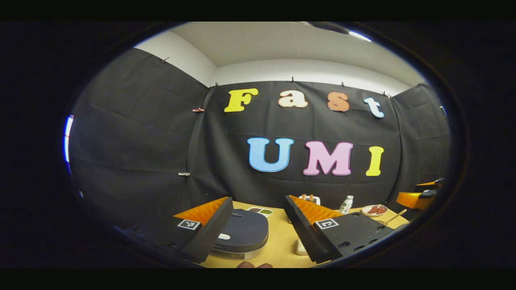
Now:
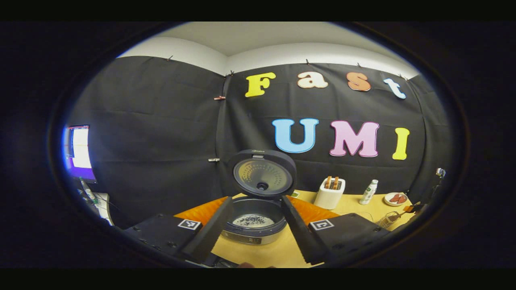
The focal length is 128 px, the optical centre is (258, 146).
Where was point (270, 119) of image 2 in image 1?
[245, 136]
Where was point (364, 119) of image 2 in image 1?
[338, 139]
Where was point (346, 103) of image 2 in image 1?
[323, 123]
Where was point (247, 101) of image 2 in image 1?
[225, 116]
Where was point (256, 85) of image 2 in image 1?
[237, 100]
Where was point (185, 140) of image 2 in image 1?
[158, 149]
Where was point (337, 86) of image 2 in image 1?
[316, 106]
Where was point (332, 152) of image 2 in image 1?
[305, 171]
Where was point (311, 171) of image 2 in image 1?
[284, 190]
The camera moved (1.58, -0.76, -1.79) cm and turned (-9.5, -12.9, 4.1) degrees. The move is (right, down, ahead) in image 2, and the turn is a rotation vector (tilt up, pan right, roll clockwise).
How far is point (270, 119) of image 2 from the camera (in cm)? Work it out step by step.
In image 1: (245, 136)
Lens distortion: small
Corrected for the turn = (245, 136) rotated by (9.5, 12.9, -4.1) degrees = (273, 114)
Shift in y = 114 − 119 = -5 px, too small to triangulate
Estimated depth ≈ 98.9 cm
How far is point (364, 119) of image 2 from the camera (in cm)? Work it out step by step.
In image 1: (338, 139)
Lens distortion: too large to triangulate
Estimated depth ≈ 64.7 cm
